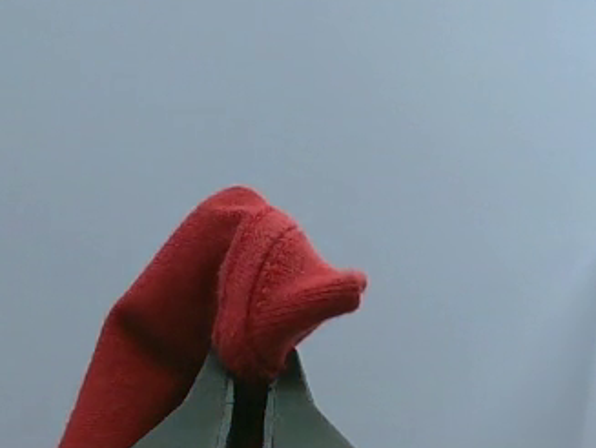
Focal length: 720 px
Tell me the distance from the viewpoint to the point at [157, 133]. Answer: It's roughly 63.1cm from the lens.
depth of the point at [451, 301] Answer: Estimated at 82.8cm.
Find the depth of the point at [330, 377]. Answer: It's about 74.7cm away.
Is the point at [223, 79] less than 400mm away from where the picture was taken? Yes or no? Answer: no
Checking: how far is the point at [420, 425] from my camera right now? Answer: The camera is 81.7cm from the point at [420, 425].
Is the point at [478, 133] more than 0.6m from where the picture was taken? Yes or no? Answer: yes
